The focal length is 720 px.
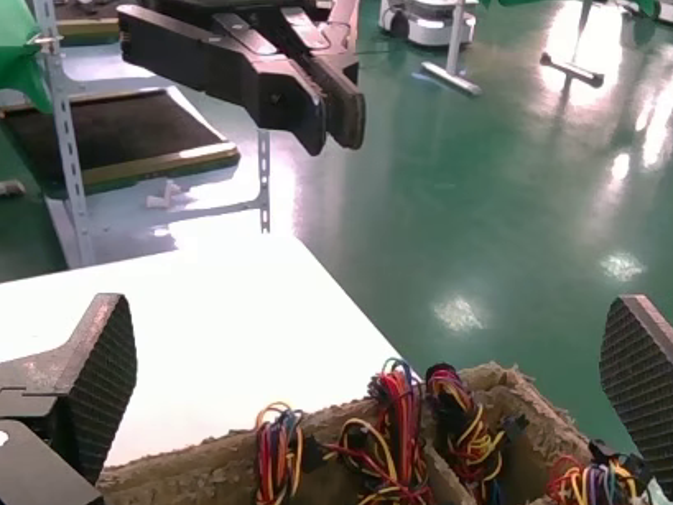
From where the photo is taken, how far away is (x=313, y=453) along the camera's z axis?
44.5cm

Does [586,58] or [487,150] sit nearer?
[487,150]

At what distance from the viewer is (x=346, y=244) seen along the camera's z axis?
2473mm

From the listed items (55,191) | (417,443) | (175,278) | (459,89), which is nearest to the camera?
(417,443)

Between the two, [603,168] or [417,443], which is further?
[603,168]

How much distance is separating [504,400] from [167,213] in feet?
4.515

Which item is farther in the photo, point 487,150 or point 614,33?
point 614,33

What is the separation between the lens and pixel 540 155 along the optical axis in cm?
312.0

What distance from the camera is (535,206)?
270.8 cm

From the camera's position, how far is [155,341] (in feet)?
2.928

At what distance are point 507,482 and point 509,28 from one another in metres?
4.772

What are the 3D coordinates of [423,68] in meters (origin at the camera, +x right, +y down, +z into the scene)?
(0.486, -1.032, 4.069)

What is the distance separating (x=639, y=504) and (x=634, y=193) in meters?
2.642

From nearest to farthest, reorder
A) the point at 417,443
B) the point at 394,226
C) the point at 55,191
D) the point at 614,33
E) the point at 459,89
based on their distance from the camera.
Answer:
the point at 417,443
the point at 55,191
the point at 394,226
the point at 459,89
the point at 614,33

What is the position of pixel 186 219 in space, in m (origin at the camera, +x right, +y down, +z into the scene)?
(-0.370, -0.080, 1.765)

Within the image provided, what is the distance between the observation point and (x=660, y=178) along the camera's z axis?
294.9 cm

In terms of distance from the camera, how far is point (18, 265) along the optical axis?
2.008 metres

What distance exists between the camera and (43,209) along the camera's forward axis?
228.7cm

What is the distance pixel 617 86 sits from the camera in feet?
12.756

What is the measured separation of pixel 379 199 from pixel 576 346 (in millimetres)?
1016

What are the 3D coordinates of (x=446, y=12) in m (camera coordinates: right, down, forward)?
(0.620, -1.357, 4.105)

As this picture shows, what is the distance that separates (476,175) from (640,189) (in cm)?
63.9

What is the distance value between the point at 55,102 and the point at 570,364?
1.431 m
